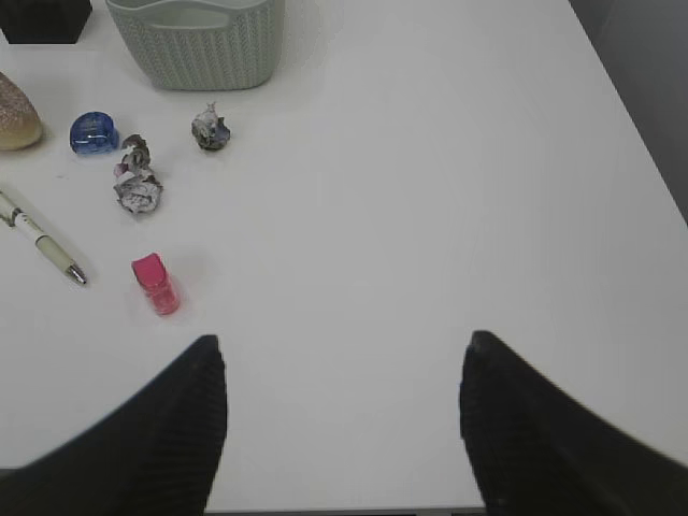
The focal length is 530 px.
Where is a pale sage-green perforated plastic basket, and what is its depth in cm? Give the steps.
Pixel: (199, 44)
Edges: (126, 45), (280, 45)
Size in pixels = 280 − 126 = 154 px
Physical size ≈ 13.7 cm
Depth = focal length × physical size / size in pixels = 530 × 13.7 / 154 = 47.1 cm
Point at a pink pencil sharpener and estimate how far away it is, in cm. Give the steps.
Pixel: (156, 284)
Edges: (143, 258), (171, 313)
Size in pixels = √((171 − 143)² + (313 − 258)²) = 62 px
Physical size ≈ 4.3 cm
Depth = focal length × physical size / size in pixels = 530 × 4.3 / 62 = 36.8 cm
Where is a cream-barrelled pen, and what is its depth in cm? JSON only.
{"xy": [42, 242], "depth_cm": 39.6}
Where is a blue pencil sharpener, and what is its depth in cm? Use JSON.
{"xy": [95, 131], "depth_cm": 46.1}
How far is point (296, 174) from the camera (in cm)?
45.6
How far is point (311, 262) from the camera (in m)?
0.401
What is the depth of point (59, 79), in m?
0.529
